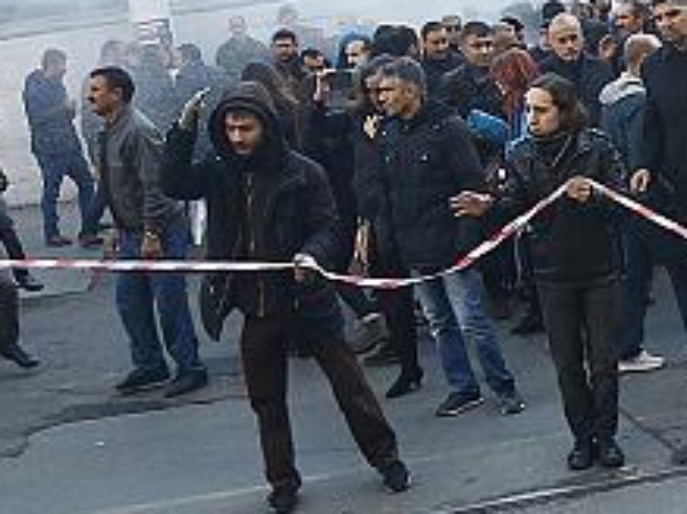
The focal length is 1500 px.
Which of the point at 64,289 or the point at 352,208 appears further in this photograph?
the point at 64,289

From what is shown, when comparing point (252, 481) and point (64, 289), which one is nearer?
point (252, 481)

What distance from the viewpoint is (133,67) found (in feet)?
44.8

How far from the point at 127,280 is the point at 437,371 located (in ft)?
5.58

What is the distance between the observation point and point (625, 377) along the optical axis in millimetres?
7460

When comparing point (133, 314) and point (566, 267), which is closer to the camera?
point (566, 267)

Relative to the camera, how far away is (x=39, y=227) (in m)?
13.7

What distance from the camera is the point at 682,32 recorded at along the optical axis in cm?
708

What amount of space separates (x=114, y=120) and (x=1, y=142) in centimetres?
730

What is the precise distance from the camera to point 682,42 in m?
7.10

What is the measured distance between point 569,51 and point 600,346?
11.2 ft

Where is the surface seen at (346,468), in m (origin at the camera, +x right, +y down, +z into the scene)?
(0.01, 0.89, 6.38)

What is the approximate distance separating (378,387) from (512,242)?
4.81ft

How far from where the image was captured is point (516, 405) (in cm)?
696

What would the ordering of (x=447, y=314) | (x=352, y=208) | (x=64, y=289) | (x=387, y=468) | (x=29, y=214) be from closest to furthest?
(x=387, y=468), (x=447, y=314), (x=352, y=208), (x=64, y=289), (x=29, y=214)

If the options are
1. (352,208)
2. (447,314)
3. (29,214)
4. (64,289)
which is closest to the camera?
(447,314)

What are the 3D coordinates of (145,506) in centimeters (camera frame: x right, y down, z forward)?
(-80, 101, 609)

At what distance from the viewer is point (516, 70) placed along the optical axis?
323 inches

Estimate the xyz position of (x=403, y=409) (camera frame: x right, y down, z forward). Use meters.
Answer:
(0.28, 0.73, 7.29)

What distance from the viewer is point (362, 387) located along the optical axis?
5.99 meters

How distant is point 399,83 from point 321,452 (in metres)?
1.67

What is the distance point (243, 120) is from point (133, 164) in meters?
2.17

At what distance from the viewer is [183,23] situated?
16.7 metres
